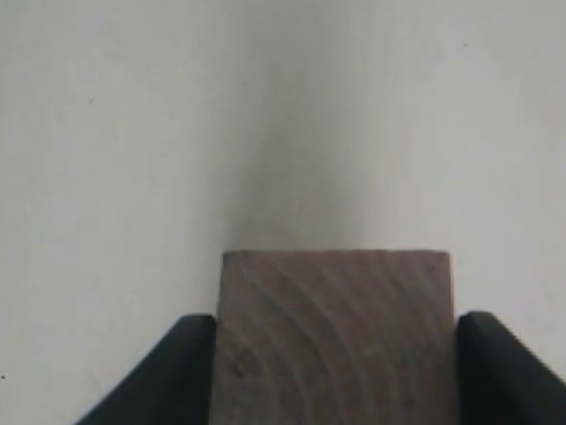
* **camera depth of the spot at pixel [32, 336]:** 356 millimeters
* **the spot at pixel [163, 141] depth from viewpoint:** 396 millimeters
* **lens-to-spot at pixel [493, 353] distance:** 100 millimeters
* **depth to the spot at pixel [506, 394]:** 91 millimeters
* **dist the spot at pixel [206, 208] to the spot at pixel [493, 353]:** 291 millimeters
